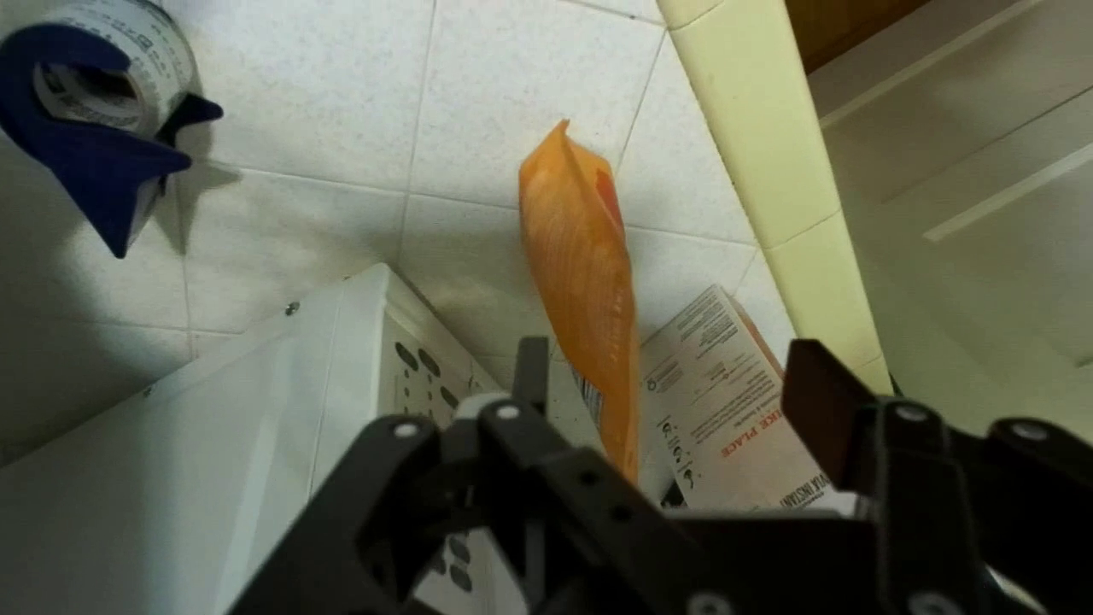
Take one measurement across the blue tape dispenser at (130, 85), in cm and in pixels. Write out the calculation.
Real size ≈ 7.4 cm
Endpoints: (43, 165), (183, 37)
Size in pixels = √((183 − 43)² + (165 − 37)²) = 190 px
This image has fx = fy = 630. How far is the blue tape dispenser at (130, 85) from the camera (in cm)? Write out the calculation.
Distance = focal length × real size / size in pixels = 630 × 7.4 / 190 = 24.5 cm
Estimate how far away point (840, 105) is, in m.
1.151
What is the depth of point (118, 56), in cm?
22.2
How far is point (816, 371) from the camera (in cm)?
14.8
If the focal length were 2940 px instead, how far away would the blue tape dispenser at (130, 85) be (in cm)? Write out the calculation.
Distance = focal length × real size / size in pixels = 2940 × 7.4 / 190 = 114.5 cm
